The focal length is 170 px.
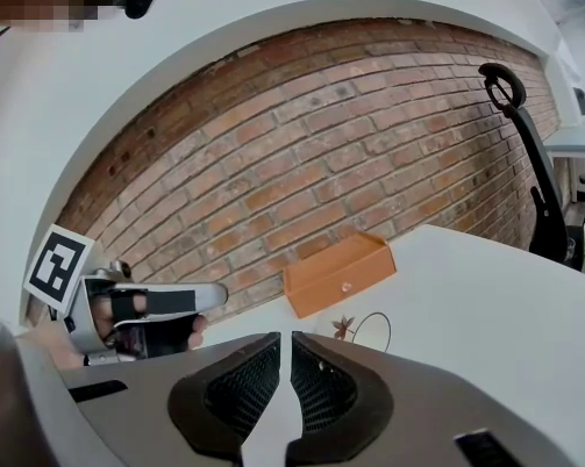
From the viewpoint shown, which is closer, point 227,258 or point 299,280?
point 299,280

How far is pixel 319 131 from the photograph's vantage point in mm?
437

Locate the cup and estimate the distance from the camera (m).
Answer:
(358, 328), 0.192 m

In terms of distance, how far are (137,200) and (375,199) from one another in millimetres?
707

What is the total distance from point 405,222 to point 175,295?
1.898ft

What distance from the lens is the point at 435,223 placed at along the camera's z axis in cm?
49.5

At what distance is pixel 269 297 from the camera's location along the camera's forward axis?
50.5 cm

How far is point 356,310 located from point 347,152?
15.36 inches

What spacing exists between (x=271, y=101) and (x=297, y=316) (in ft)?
1.80

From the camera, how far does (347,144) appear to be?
44.6 centimetres

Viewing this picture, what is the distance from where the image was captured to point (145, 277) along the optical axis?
472 millimetres

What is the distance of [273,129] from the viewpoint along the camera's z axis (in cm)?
42.8

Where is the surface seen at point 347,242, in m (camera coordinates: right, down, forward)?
(0.147, 0.022, 0.465)

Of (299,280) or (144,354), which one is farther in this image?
(299,280)

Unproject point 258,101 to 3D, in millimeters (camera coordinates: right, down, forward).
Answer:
(-85, -355, 412)

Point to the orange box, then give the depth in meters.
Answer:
(341,277), 0.351 meters

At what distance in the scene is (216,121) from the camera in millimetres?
414

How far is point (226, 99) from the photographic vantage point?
404 mm

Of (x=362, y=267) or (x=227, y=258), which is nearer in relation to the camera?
(x=362, y=267)
